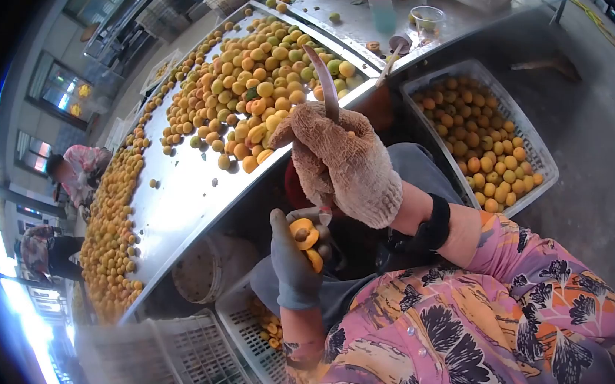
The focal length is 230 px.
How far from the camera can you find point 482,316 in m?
0.130

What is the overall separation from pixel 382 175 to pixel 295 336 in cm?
24.9

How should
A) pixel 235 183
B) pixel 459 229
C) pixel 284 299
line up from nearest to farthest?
pixel 459 229
pixel 284 299
pixel 235 183

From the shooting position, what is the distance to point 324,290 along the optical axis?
0.450 m

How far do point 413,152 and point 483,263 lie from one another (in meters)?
0.295

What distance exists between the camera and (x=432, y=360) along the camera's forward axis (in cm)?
14.9

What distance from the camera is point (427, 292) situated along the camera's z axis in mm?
204

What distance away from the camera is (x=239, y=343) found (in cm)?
64.0

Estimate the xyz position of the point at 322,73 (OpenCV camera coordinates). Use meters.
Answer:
(0.009, -0.087, 0.152)

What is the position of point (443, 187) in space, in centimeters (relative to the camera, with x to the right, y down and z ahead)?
(27.5, -1.2, 40.5)

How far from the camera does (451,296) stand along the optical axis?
18.0 centimetres

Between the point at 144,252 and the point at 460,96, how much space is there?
138.6 centimetres

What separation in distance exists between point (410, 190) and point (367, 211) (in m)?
0.047

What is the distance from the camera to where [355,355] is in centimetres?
21.0

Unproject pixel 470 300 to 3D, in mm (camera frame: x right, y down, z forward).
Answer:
(151, 102, 156)

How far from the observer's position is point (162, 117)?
986 mm

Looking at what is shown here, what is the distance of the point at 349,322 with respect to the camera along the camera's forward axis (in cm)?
26.0

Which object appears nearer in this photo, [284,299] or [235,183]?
[284,299]

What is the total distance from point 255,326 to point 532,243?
0.895 m

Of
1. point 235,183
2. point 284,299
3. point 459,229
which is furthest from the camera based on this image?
point 235,183

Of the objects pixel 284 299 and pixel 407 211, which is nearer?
pixel 407 211

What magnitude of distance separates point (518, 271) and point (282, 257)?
10.94 inches
